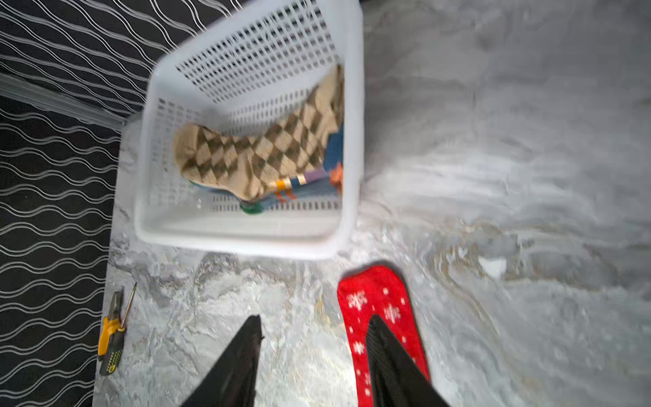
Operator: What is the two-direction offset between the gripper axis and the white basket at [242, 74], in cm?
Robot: The sideways and vertical offset from the gripper's axis to the white basket at [242, 74] is 12.3 cm left and 9.4 cm up.
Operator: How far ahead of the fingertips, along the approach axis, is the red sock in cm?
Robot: About 12.6 cm.
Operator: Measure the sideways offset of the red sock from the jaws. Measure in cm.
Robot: 6.0 cm right to line up with the red sock.
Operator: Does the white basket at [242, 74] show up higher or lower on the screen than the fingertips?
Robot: The white basket at [242, 74] is higher in the picture.
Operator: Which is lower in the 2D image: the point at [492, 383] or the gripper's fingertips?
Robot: The point at [492, 383] is lower in the 2D image.
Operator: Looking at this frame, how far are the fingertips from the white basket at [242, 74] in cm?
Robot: 38.0 cm, roughly.
